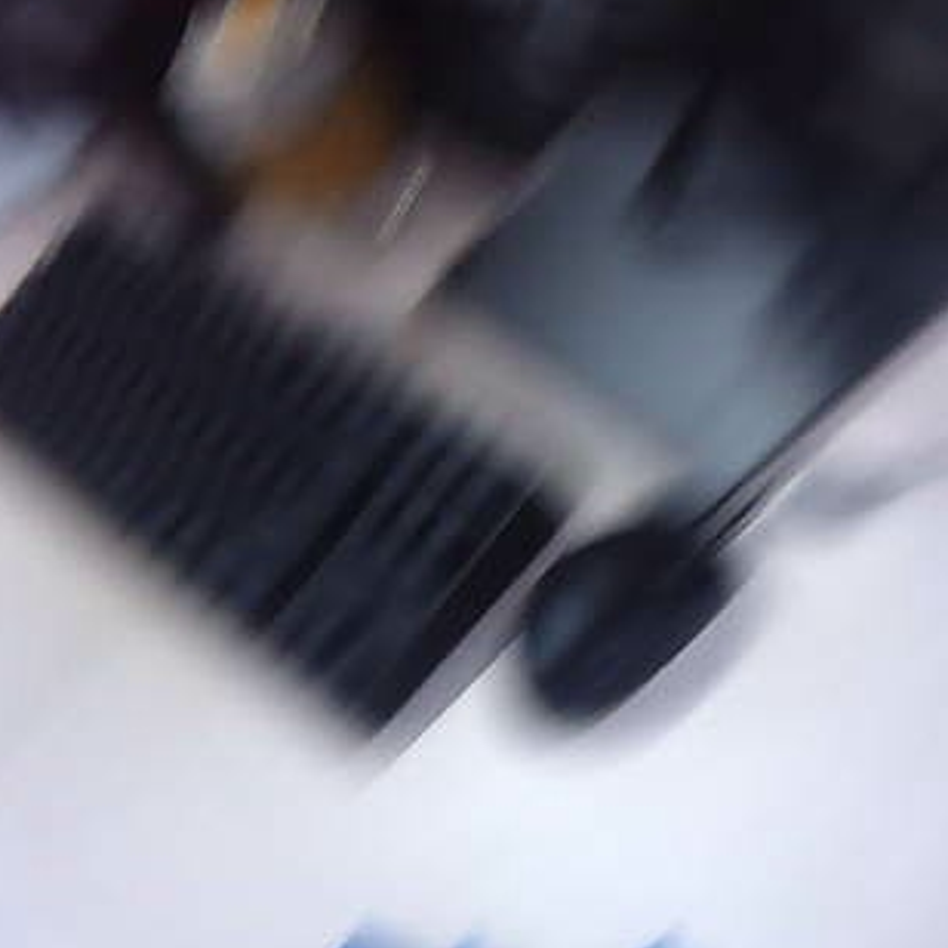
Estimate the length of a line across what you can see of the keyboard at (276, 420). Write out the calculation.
Physical span ≈ 13.1 cm
Edge pixels: (159, 567), (340, 342)
Span in pixels = sqrt((340 - 159)^2 + (567 - 342)^2) = 289 px
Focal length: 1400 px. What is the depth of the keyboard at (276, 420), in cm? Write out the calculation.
Depth = focal length * physical span / span in pixels = 1400 * 13.1 / 289 = 63.5 cm
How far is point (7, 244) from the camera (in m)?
0.825
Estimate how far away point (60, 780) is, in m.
0.608
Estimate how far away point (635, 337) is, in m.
0.641
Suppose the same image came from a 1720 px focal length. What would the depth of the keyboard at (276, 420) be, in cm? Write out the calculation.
Depth = focal length * physical span / span in pixels = 1720 * 13.1 / 289 = 78.0 cm
